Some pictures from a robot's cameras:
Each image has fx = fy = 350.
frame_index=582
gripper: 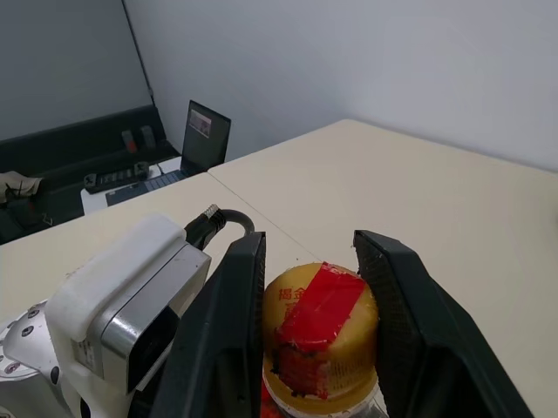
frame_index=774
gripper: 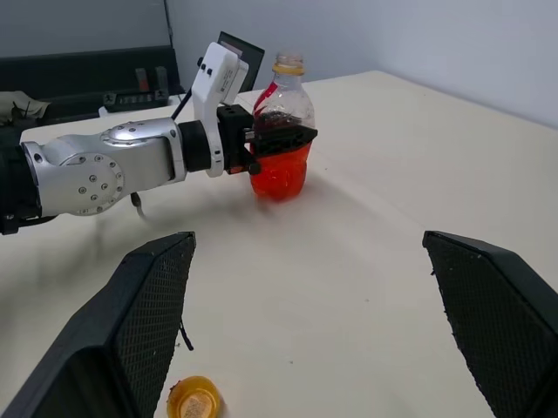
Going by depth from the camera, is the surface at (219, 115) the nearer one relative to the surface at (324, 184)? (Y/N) Y
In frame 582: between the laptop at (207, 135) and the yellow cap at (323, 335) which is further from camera the laptop
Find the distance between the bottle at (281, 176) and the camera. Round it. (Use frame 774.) 38 cm
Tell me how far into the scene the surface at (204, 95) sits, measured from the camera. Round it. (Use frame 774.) 30 cm
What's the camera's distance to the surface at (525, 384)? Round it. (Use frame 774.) 6 cm
